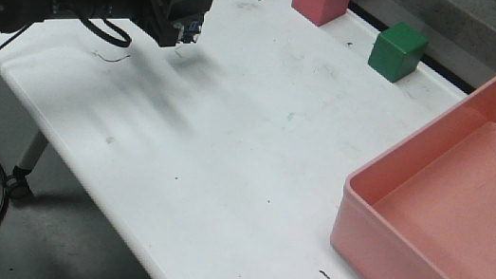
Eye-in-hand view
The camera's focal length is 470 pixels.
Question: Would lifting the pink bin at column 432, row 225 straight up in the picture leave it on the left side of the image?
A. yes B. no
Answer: B

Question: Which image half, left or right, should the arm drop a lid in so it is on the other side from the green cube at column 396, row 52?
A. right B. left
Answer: B

